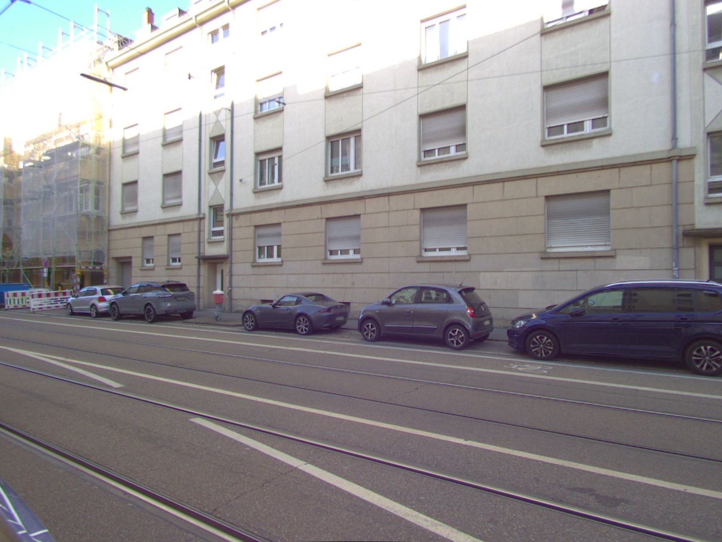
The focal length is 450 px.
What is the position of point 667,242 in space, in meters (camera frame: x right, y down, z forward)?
(7.86, -0.72, 11.57)

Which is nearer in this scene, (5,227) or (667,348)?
(667,348)

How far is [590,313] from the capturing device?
8983 millimetres

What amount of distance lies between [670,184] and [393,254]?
326 inches

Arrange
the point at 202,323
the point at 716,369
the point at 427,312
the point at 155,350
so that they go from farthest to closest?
the point at 202,323 > the point at 427,312 > the point at 155,350 > the point at 716,369

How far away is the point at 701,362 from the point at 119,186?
28.5 meters

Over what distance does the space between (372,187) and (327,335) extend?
19.6 ft

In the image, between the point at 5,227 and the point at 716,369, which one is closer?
the point at 716,369

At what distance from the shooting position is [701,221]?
11.2m

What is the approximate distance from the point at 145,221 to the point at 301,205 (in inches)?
459

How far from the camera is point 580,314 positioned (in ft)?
29.6

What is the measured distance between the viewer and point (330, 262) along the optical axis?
692 inches

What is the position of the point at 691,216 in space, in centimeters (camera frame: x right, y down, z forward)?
(829, -133, 1131)

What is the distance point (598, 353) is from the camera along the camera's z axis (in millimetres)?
8913

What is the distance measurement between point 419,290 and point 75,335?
33.5ft

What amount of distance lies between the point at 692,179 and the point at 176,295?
17.4 meters

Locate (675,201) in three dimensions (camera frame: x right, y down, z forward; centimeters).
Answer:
(800, -171, 1146)

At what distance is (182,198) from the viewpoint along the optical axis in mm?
23270

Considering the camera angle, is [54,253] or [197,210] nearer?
[197,210]

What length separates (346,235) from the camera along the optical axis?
17456 mm

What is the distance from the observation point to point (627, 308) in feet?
28.5

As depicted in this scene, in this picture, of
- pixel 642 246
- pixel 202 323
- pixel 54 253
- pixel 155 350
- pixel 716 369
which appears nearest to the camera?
pixel 716 369

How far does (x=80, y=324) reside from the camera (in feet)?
58.8
